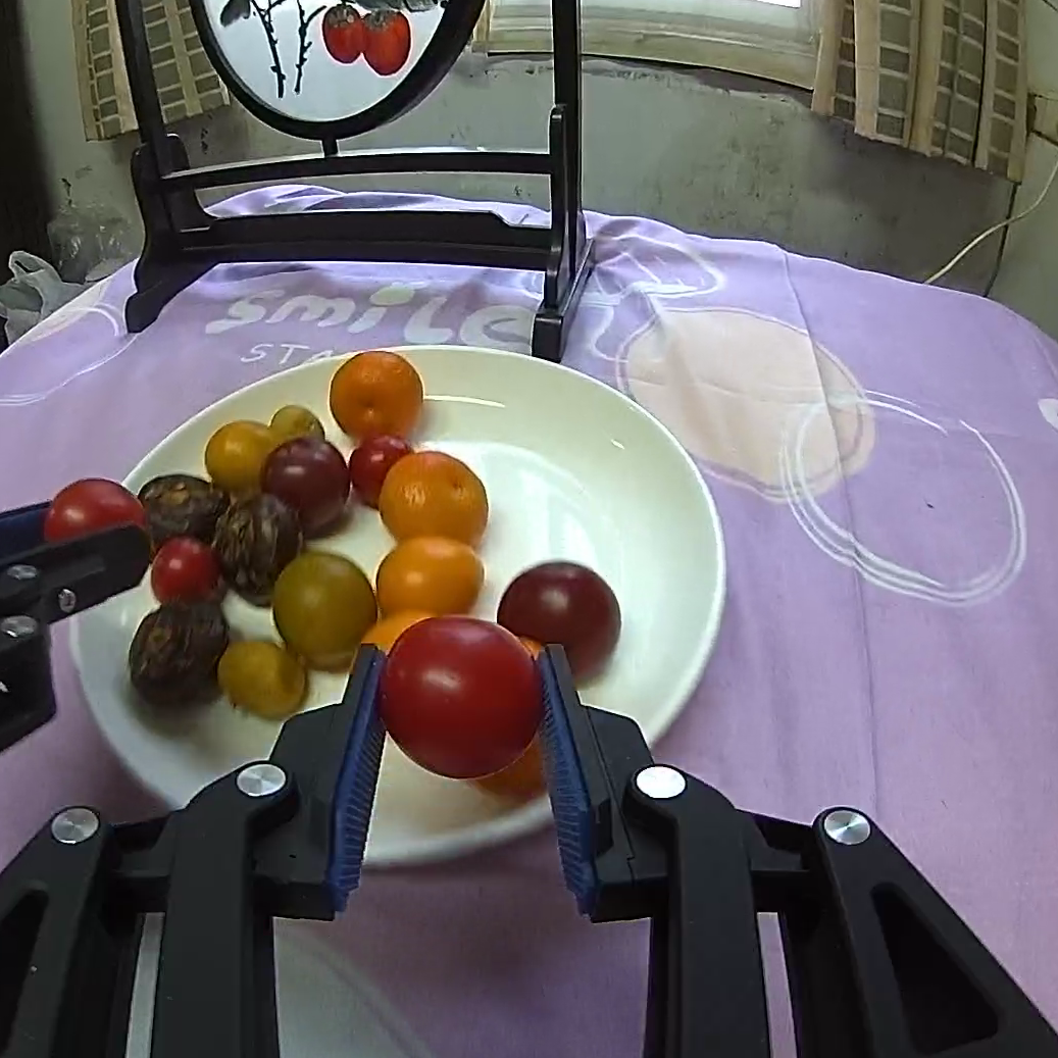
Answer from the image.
A string stretched from the red tomato near (456, 682) to the white plate near (581, 474) would measure 18.9 cm.
Checking the red tomato near (456, 682) against the orange fruit near (427, 497), the farther from the camera turns out to be the orange fruit.
Seen from the camera, the white plate near (581, 474) lies at a depth of 27.8 cm.
